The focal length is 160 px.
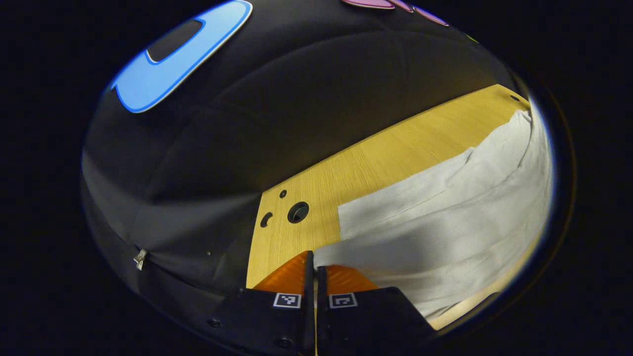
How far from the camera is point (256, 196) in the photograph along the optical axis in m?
0.43

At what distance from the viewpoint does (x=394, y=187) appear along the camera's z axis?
22.6 centimetres

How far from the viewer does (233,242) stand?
0.42m

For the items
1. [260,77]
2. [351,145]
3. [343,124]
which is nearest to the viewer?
[260,77]

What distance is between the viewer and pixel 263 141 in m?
0.28

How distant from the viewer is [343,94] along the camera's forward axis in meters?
0.23

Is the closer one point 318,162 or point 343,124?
point 343,124

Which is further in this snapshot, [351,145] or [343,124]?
[351,145]

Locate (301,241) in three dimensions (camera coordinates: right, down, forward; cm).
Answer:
(-2.4, 12.2, 26.6)

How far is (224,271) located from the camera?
1.328 feet

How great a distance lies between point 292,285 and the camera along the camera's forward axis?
8.2cm

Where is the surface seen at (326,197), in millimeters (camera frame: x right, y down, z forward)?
(21, 36, 305)

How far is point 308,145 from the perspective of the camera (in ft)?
1.05

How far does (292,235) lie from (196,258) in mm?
393

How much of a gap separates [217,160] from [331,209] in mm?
257

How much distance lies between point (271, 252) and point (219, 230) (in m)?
0.22

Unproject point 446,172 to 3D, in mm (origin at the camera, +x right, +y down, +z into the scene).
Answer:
(199, -15, 180)

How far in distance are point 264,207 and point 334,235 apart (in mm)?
235

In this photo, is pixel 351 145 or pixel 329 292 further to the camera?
pixel 351 145

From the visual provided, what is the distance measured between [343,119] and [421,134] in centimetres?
16.7

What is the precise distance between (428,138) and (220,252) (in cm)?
65.9

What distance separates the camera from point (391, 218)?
0.643ft

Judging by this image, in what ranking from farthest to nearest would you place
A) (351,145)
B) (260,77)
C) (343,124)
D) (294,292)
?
(351,145) > (343,124) > (260,77) > (294,292)
